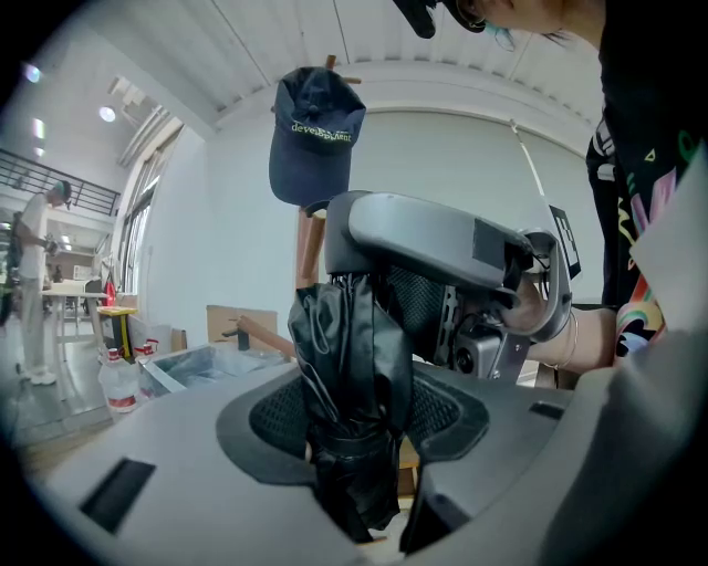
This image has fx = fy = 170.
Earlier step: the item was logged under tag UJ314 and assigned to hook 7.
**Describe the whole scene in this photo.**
A wide fisheye view shows a grey gripper in a bright indoor room, with a folded black item held in the middle. A dark blue cap hangs on a wooden stand against a pale wall, and part of a person in dark, colourfully patterned clothing is close by on the right. On the left, another person stands near a table, with plastic bottles and a bin closer to the camera.

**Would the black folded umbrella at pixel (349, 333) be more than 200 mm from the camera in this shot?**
no

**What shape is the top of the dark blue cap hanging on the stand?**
The top of the cap is rounded like a dome.

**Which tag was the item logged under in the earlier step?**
Tag UJ314

